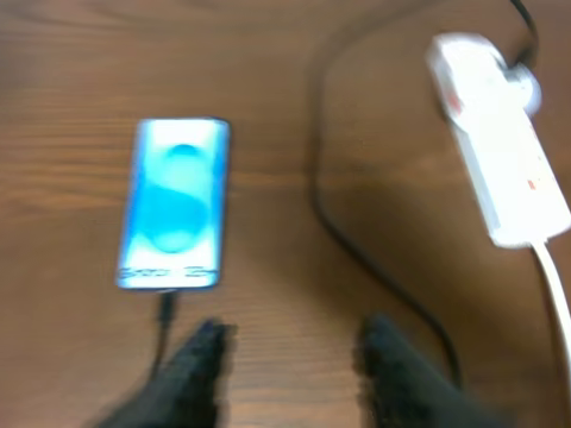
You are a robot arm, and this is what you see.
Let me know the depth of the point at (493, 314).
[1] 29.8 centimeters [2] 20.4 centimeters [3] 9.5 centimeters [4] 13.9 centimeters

[1] 29.8 centimeters

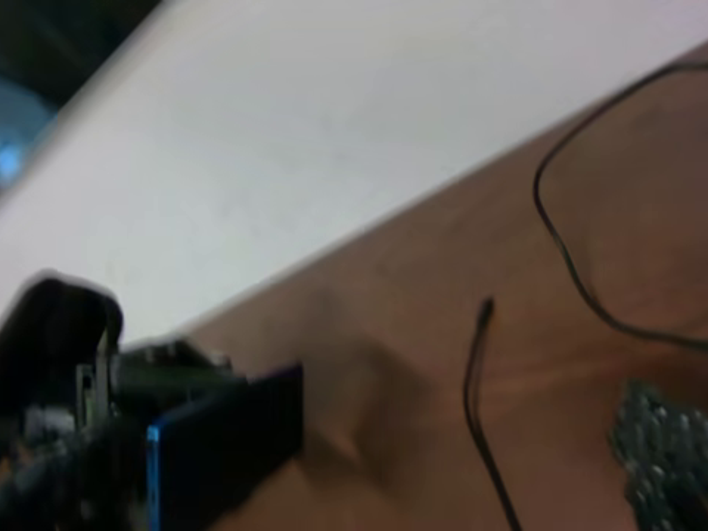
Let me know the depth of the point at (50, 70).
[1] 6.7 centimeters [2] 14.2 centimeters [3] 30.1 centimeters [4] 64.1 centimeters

[4] 64.1 centimeters

